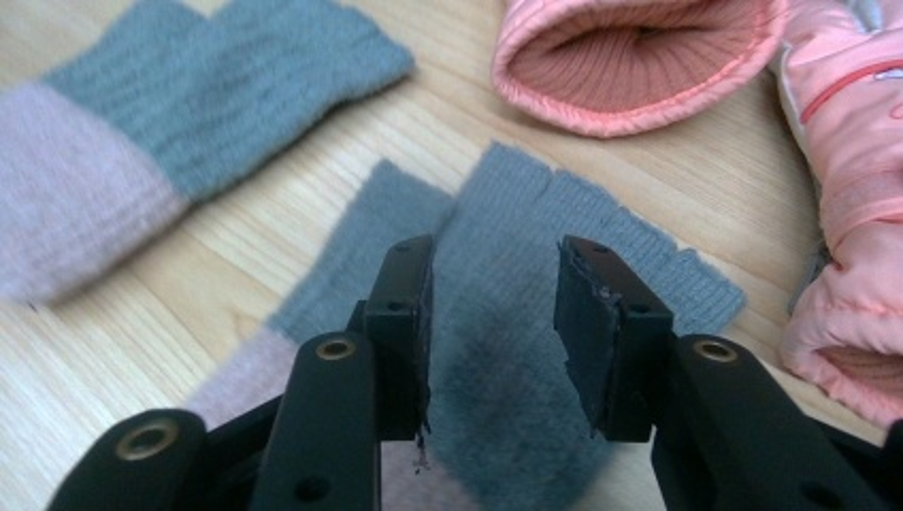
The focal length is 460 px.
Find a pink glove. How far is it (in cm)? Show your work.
Position in the image: (612, 67)
Edges: (493, 69), (761, 69)
Size in pixels = 761 - 493 = 268 px
Real size ≈ 9.3 cm
Distance from the camera = focal length · real size / size in pixels = 460 · 9.3 / 268 = 16.0 cm
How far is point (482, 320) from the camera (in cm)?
11.9
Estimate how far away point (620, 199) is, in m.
0.17
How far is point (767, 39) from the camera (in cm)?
15.8
